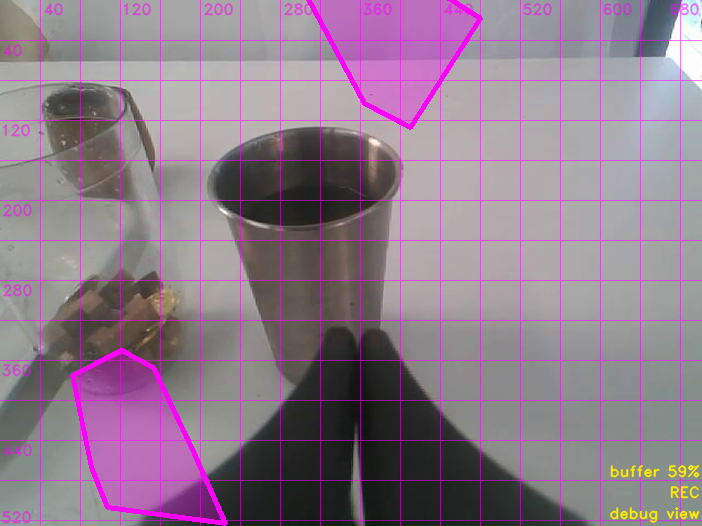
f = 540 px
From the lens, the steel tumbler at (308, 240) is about 21.6 centimeters away.
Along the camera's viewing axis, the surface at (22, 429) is 29.0 centimeters out.
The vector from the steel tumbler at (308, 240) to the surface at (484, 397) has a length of 14.3 centimeters.
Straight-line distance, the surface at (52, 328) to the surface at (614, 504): 27.2 centimeters.
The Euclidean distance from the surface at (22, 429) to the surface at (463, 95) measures 50.4 centimeters.
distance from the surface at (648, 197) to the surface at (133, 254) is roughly 38.1 centimeters
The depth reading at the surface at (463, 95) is 60.0 centimeters.
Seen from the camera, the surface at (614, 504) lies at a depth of 24.4 centimeters.
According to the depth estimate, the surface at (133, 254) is 26.5 centimeters from the camera.
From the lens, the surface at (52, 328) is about 26.1 centimeters away.
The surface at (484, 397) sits 29.1 centimeters from the camera.
